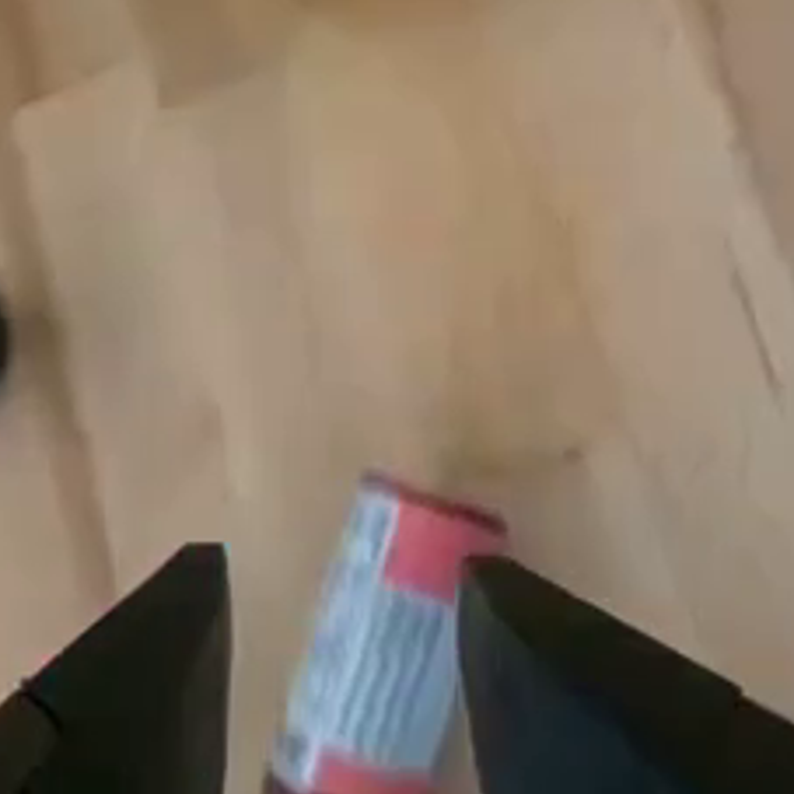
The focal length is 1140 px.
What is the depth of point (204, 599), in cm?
9.4
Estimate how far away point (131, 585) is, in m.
0.293
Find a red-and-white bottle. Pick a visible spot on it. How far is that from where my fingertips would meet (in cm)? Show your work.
Where the fingertips would meet: at (346, 596), depth ≈ 11.0 cm
Red-and-white bottle: at (362, 701), depth ≈ 23.6 cm
Ahead = object depth − fingertip depth = 23.6 − 11.0 = 12.6 cm
Right of the fingertips ≈ 1.5 cm
Down from the fingertips ≈ 4.4 cm
Total distance = √(ahead² + right² + down²) = √(12.6² + 1.5² + 4.4²) = 13.4 cm
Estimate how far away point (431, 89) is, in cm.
29.2
